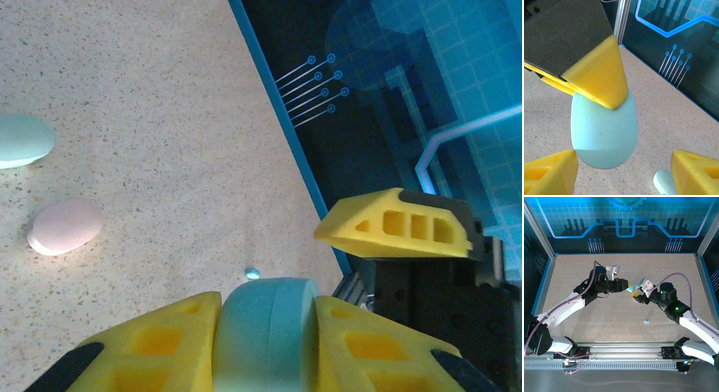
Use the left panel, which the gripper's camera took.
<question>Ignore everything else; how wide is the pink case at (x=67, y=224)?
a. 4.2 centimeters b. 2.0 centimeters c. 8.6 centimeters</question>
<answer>a</answer>
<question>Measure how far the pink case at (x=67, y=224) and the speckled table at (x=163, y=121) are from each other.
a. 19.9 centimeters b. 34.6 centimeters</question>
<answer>a</answer>
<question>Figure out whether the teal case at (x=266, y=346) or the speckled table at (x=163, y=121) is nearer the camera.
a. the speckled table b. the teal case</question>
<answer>b</answer>
